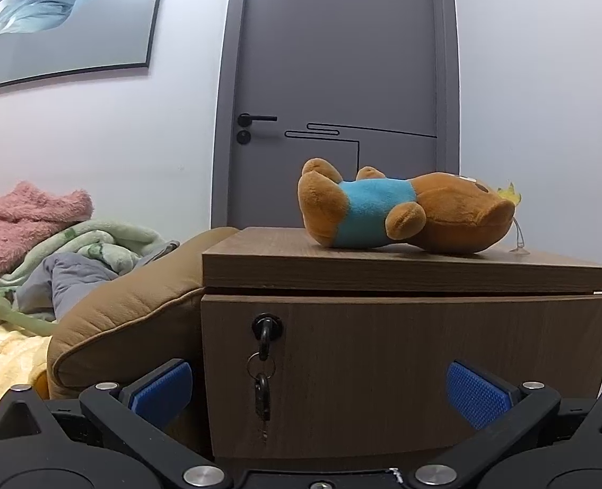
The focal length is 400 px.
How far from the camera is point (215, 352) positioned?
0.29m

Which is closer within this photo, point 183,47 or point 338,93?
point 183,47

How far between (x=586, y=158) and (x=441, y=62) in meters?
0.87

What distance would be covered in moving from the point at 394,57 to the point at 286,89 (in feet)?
1.54

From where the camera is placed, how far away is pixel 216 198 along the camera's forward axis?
136.0cm

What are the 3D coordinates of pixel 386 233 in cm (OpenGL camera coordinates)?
(6.8, 0.9, -30.8)

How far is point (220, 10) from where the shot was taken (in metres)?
1.29

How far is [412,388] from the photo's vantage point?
0.30 m

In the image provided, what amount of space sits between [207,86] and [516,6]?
3.626 feet

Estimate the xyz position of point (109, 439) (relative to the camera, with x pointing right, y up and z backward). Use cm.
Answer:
(-4.3, -4.3, -7.3)

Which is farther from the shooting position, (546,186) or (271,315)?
(546,186)

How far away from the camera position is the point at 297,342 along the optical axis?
28.8cm

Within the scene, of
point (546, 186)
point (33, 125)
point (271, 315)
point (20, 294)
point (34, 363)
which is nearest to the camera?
point (271, 315)

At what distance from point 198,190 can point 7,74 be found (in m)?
1.00

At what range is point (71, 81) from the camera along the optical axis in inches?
48.89

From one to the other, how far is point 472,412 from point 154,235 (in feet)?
3.25

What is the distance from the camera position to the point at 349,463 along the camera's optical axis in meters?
0.30

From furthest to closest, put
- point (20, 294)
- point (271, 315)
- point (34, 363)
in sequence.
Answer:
point (20, 294) > point (34, 363) > point (271, 315)

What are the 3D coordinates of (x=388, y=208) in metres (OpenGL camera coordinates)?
(0.075, 0.031, -0.334)

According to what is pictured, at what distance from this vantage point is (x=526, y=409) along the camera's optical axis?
76mm

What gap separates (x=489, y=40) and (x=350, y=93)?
57.4 centimetres

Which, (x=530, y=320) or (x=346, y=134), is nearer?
(x=530, y=320)

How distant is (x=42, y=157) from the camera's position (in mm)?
1263
